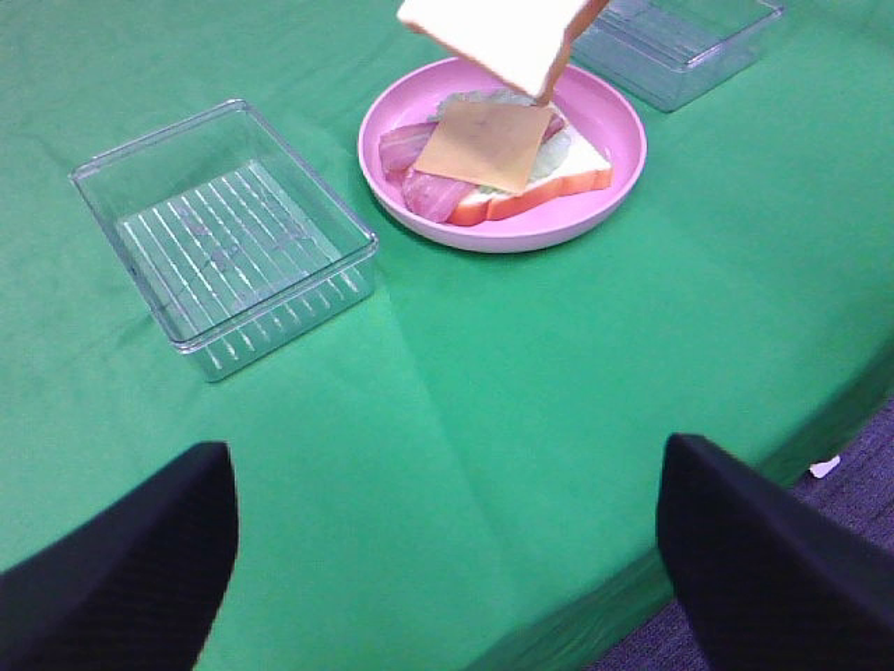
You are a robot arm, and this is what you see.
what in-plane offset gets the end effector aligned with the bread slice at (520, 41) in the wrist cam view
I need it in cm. Move the gripper 4.7 cm to the right and 7.3 cm up.
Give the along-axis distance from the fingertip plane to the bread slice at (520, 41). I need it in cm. Around 31.5 cm to go.
